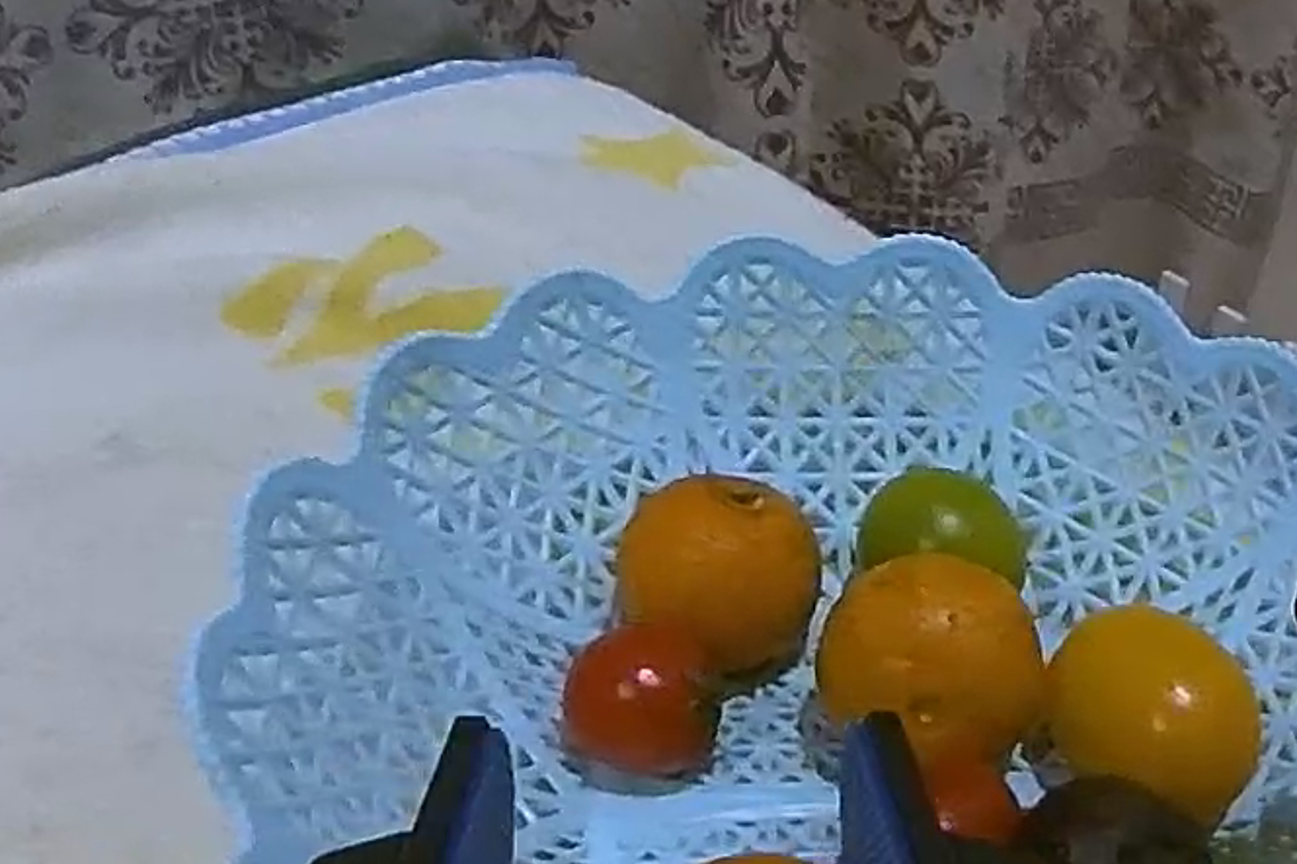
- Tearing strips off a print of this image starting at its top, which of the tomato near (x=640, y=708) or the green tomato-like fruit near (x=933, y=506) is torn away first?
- The green tomato-like fruit
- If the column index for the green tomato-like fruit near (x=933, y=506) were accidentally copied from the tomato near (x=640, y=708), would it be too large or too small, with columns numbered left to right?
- Too small
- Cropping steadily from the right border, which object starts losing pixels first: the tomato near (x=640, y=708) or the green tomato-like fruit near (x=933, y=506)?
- The green tomato-like fruit
